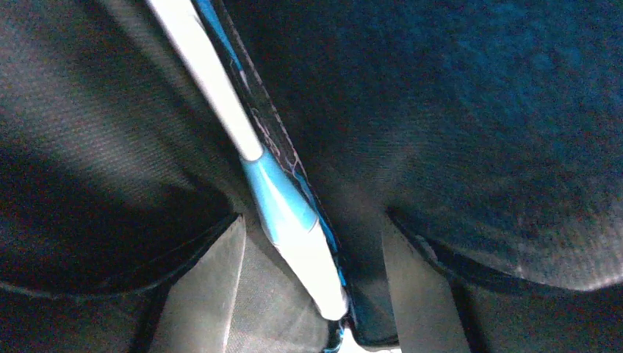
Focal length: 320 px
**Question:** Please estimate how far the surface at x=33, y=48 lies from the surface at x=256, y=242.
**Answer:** 13.0 centimetres

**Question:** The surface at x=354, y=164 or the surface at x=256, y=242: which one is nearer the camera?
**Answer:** The surface at x=354, y=164

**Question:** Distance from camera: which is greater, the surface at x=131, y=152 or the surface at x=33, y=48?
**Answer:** The surface at x=131, y=152

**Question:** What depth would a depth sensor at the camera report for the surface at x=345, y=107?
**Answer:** 11.9 centimetres

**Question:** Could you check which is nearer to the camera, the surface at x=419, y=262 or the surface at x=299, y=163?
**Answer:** The surface at x=419, y=262

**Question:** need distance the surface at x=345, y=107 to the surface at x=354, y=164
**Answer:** 2.7 centimetres

